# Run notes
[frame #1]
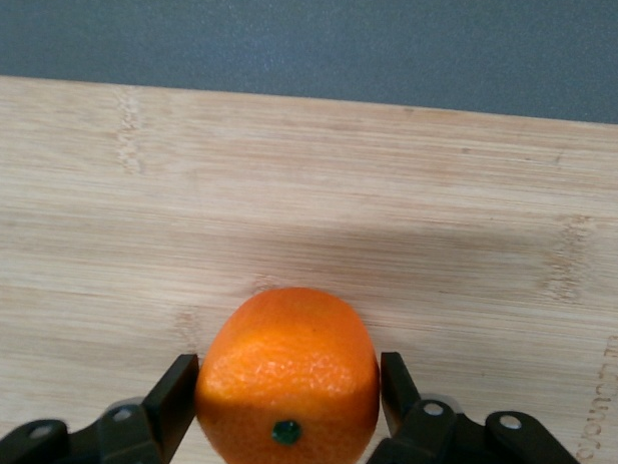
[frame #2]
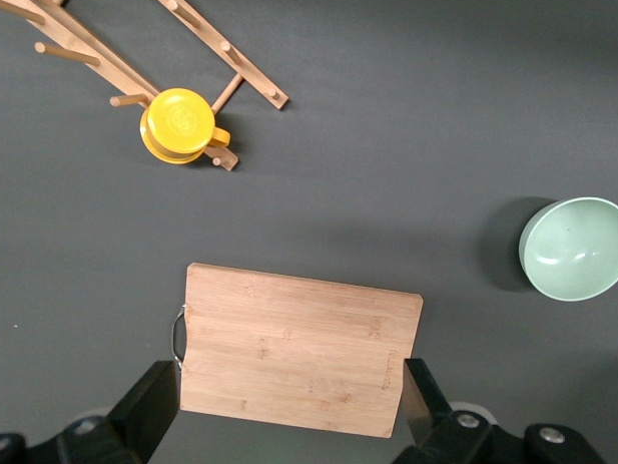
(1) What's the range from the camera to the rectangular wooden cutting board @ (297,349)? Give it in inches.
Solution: 22
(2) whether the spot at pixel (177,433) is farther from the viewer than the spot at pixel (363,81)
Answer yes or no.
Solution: yes
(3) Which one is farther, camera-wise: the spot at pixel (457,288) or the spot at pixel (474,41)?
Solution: spot at pixel (457,288)
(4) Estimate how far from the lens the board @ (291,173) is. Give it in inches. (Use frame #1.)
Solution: 6
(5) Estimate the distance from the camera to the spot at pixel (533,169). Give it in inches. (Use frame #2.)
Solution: 20
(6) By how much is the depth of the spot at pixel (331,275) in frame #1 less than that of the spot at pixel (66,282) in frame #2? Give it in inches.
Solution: 16
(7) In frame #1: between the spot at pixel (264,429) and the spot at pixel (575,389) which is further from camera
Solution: spot at pixel (575,389)
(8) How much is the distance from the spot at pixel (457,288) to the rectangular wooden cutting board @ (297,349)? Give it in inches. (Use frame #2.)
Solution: 10
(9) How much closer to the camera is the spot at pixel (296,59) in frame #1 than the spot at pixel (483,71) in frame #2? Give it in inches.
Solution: 13
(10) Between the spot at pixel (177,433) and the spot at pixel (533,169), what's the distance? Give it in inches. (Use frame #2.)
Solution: 26
